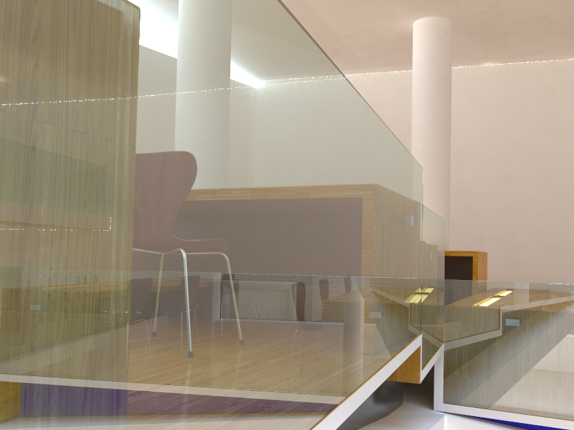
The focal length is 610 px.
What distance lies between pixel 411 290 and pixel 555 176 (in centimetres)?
600

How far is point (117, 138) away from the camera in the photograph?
59 cm

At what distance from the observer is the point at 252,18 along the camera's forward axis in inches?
36.2

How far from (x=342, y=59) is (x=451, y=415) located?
564cm

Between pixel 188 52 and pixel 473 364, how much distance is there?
343cm

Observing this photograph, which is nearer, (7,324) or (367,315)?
(7,324)

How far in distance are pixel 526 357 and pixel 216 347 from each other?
323 cm

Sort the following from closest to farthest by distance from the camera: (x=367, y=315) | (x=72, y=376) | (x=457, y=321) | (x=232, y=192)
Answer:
1. (x=72, y=376)
2. (x=232, y=192)
3. (x=367, y=315)
4. (x=457, y=321)

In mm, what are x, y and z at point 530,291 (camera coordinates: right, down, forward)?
(1429, 449, 3605)

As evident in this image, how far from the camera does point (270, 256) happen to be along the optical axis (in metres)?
0.99

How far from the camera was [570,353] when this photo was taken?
3480mm

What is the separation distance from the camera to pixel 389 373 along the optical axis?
6.63 feet

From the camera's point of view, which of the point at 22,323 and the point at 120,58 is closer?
the point at 22,323

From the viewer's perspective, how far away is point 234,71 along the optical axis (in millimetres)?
856

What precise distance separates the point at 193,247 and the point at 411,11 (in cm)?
649

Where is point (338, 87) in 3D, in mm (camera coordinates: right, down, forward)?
(116, -288, 1396)

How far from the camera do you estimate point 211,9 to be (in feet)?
2.59

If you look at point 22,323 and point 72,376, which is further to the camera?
point 72,376

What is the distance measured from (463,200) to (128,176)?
7986mm

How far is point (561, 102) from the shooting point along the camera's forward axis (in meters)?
7.80

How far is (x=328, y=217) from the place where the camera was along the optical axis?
131cm

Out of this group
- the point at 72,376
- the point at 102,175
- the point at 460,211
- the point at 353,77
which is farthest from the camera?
the point at 353,77

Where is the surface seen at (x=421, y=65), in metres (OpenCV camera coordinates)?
(1.47, -1.64, 6.79)
